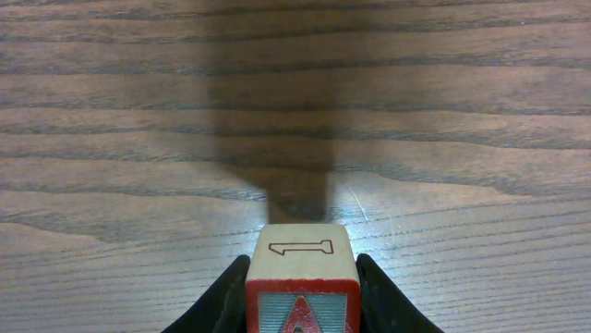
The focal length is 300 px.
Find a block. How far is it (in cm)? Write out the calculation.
Pixel: (302, 277)
Edges: (247, 278), (358, 278)
Size in pixels = 358 - 247 = 111 px
Real size ≈ 2.8 cm
Distance = focal length · real size / size in pixels = 300 · 2.8 / 111 = 7.6 cm
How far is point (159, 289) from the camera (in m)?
0.135
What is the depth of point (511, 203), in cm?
12.8
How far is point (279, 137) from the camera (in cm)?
11.9
